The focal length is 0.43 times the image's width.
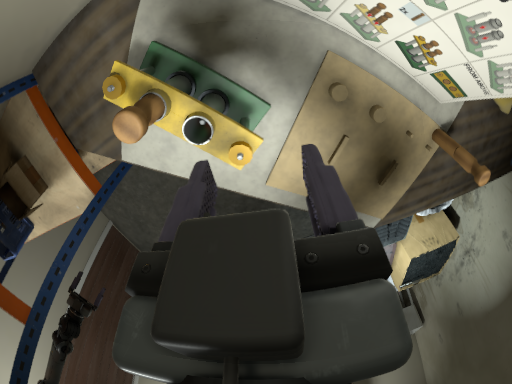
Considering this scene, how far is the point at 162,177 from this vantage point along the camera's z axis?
4.831 ft

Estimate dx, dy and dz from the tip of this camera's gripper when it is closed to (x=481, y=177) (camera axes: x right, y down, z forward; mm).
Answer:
(402, -9, 84)

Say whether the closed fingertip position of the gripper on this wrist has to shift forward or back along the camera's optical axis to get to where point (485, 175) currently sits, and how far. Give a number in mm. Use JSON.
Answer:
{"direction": "forward", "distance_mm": 80}

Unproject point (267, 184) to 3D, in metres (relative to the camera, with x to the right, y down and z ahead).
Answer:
(0.025, -0.016, 0.474)

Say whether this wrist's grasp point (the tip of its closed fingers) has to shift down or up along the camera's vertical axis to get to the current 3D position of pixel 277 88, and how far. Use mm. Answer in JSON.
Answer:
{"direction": "up", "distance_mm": 162}

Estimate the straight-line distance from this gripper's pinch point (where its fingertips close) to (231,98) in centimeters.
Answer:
24.0

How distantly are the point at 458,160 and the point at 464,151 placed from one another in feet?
0.076

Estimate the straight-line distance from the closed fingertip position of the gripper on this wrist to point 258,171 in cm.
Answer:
30.6

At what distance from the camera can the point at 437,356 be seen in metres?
1.384

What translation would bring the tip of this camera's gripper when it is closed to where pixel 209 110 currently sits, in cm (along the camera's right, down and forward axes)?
(-5.9, -8.4, 9.9)

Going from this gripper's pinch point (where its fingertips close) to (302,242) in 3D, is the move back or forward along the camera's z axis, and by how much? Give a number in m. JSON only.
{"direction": "back", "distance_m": 0.085}

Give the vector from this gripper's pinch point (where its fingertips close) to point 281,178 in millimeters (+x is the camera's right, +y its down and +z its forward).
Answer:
(54, -11, 306)

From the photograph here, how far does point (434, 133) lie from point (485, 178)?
16.7cm

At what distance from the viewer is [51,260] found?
1.068 m

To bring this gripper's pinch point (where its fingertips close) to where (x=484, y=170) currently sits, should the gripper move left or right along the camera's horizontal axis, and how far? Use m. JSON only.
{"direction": "right", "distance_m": 0.408}

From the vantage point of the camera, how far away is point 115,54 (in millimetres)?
291

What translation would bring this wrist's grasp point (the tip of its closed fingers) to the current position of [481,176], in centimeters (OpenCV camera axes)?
(40.1, -1.0, 8.4)

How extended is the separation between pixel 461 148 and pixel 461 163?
3.2cm

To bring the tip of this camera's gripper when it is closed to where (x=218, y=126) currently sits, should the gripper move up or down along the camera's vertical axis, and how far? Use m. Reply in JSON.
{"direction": "up", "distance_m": 0.067}

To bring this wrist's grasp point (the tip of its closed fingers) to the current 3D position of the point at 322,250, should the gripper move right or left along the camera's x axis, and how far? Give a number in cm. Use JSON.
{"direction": "right", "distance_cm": 2.1}
